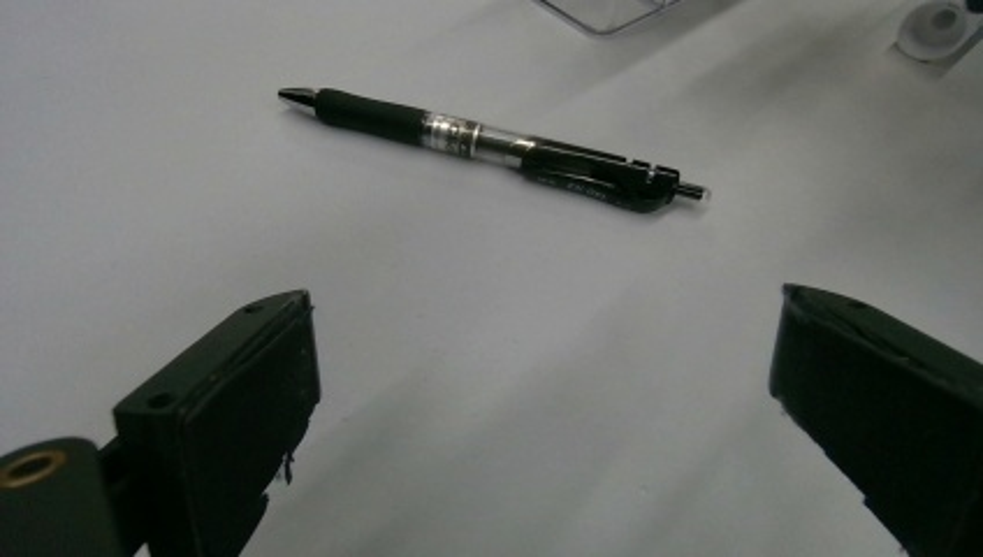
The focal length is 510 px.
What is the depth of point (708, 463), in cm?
12.1
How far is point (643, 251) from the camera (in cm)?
15.5
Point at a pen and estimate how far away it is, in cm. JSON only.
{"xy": [634, 184], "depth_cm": 16.0}
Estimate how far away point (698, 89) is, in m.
0.203
